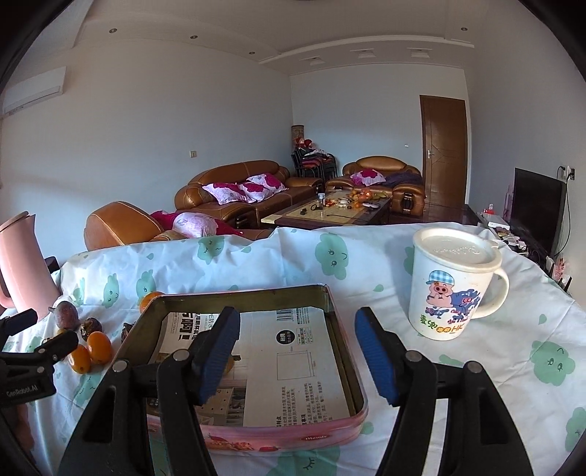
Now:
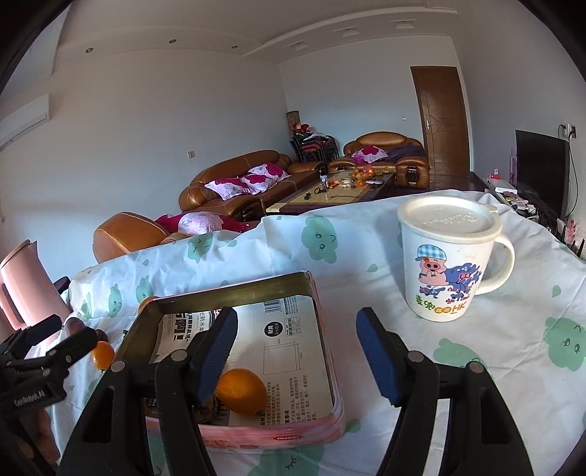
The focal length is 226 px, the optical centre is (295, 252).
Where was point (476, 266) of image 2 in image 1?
[477, 292]
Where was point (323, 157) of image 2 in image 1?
[322, 175]
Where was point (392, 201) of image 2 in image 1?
[400, 228]
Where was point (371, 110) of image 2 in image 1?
[375, 134]
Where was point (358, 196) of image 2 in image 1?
[353, 217]
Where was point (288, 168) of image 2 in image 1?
[286, 181]
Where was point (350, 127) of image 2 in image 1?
[351, 148]
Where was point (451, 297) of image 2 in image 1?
[453, 318]
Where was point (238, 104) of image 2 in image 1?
[246, 111]
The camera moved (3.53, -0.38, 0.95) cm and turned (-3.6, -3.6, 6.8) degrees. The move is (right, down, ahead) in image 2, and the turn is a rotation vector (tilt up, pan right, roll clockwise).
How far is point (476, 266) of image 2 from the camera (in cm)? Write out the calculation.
Same point in image 1: (477, 292)
Lens distortion: too large to triangulate
Depth by eye ≈ 13.2 cm
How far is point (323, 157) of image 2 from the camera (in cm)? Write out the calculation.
Same point in image 1: (322, 175)
Lens distortion: too large to triangulate
Depth by eye ≈ 370.0 cm
